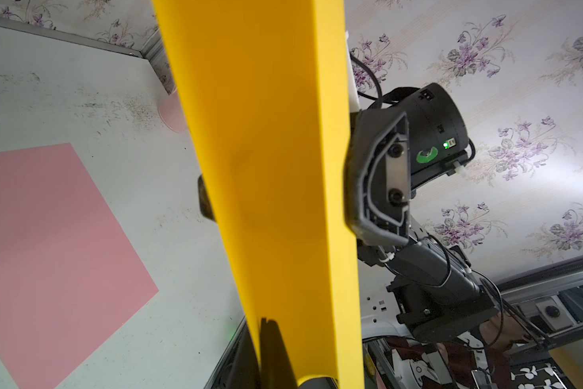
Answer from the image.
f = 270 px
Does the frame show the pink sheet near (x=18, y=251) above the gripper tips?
Yes
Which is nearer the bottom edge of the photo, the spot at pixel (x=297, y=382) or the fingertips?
The spot at pixel (x=297, y=382)
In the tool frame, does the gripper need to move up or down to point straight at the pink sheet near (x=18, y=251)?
down
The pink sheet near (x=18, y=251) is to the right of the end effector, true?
No
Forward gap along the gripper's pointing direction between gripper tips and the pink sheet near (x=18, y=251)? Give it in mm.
214
